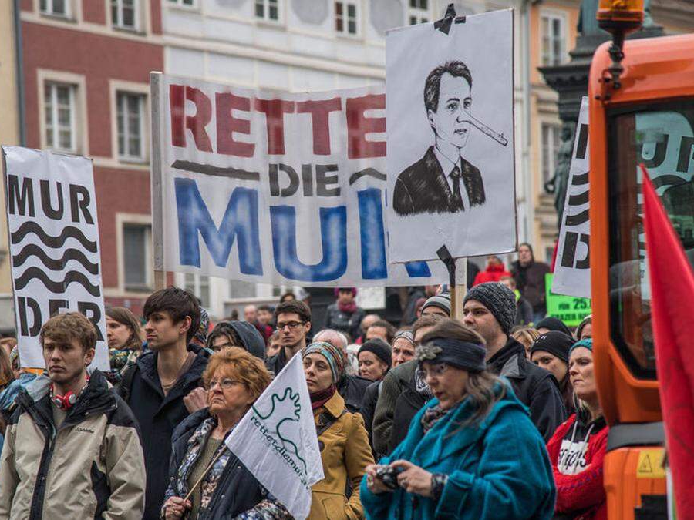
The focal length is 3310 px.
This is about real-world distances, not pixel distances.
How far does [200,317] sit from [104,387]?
8.93ft

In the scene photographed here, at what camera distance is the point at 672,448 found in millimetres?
9864

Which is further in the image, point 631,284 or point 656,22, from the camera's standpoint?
point 656,22

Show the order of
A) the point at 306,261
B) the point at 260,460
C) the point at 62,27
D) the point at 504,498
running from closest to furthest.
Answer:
the point at 504,498 < the point at 260,460 < the point at 306,261 < the point at 62,27

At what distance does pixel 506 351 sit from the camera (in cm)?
1604

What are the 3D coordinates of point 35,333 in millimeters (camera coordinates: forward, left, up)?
(20444, 1927, -457)

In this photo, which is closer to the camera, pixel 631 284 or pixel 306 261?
pixel 631 284

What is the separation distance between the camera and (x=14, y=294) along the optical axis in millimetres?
20350

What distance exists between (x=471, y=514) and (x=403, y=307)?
31.9m

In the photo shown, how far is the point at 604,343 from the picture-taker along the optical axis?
12583 millimetres

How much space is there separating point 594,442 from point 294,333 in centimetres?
621

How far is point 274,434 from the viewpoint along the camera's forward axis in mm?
14381

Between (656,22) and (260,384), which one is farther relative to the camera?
(656,22)

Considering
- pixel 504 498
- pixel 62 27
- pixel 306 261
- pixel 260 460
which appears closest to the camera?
pixel 504 498

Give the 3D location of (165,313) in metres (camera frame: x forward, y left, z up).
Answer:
(17.06, 0.94, -0.27)

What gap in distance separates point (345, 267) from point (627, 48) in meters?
8.24

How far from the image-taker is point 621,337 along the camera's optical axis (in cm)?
1255

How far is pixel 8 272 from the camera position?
223ft

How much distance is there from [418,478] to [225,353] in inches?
149

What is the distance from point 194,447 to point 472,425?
3.24 metres

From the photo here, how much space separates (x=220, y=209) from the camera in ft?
70.8

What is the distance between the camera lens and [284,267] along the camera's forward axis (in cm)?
2164

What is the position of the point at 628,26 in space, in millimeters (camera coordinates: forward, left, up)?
(12419, -1057, 876)
